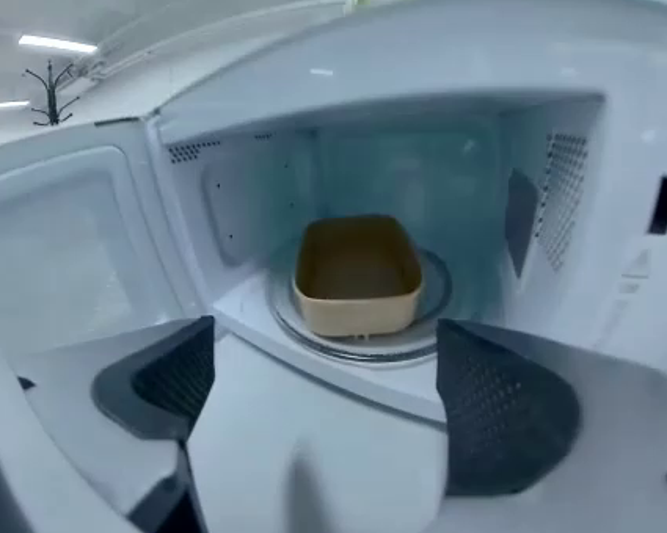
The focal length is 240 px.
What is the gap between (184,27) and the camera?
86.16 inches

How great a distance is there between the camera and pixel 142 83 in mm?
2965

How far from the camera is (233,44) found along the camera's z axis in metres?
2.718

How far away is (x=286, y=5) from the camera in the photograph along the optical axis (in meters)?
2.105

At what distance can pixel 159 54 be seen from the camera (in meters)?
2.583

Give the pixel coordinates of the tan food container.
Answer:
[358, 273]

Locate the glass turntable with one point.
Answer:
(443, 293)

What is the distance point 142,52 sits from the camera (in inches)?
92.20

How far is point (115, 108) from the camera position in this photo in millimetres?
3177
